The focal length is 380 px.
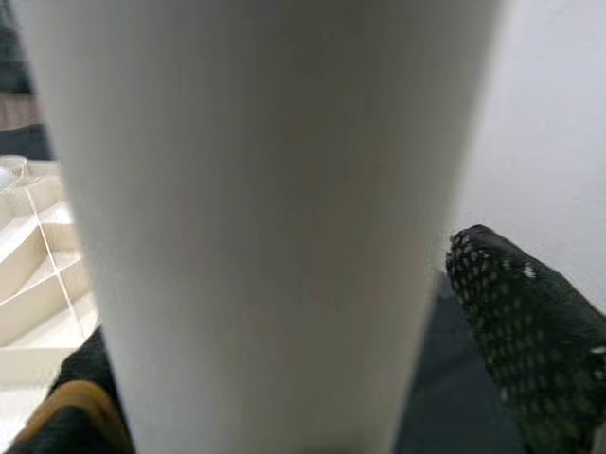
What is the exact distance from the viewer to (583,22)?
1.049ft

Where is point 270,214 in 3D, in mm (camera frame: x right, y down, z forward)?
(-4, -1, 46)

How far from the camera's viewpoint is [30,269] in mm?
349

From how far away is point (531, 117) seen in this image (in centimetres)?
37.0

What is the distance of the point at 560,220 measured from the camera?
1.196 feet

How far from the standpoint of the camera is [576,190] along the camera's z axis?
1.139 feet

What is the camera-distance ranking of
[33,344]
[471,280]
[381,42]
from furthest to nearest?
[33,344] > [471,280] > [381,42]

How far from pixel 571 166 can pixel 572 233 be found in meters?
0.062

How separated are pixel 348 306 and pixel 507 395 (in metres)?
0.039

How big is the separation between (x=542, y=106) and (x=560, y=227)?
0.117 m

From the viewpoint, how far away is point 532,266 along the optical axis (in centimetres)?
7.5

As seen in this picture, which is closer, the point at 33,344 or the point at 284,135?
the point at 284,135

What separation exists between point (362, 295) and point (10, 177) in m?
0.519

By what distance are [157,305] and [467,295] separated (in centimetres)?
6.6

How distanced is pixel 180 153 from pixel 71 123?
1.8cm

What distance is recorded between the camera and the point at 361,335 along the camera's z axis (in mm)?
61

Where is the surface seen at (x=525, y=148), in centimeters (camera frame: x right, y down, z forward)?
(22.2, -7.8, 37.9)

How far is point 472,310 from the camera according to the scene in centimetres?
8.2

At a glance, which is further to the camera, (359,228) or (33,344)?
(33,344)

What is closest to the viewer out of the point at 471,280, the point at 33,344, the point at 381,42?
the point at 381,42

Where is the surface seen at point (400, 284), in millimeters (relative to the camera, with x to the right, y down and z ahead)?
(16, 10, 64)

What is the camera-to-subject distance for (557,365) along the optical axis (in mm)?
61

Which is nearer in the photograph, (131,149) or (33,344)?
(131,149)
